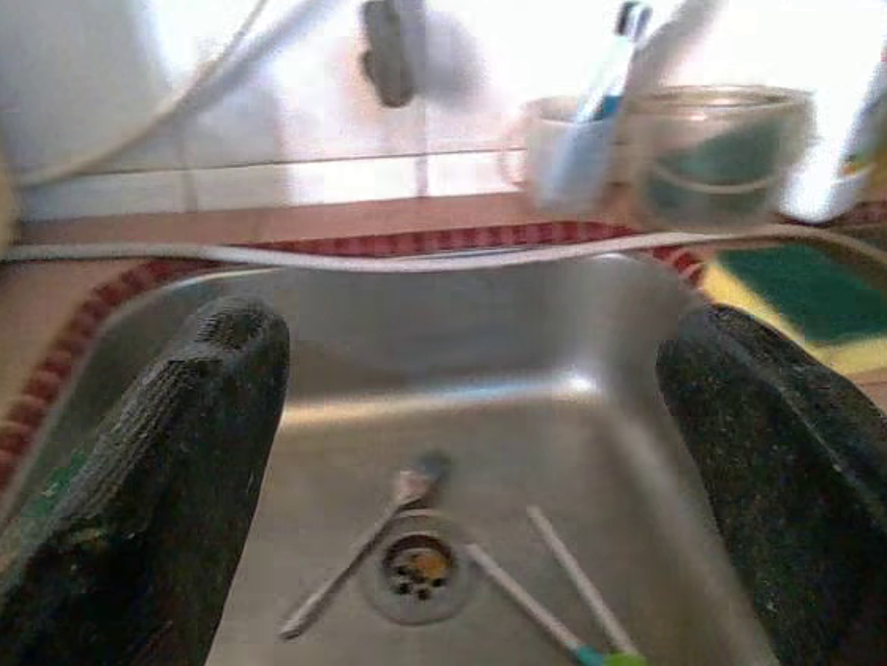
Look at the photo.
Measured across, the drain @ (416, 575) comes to 72 mm.
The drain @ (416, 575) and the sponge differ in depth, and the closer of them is the sponge.
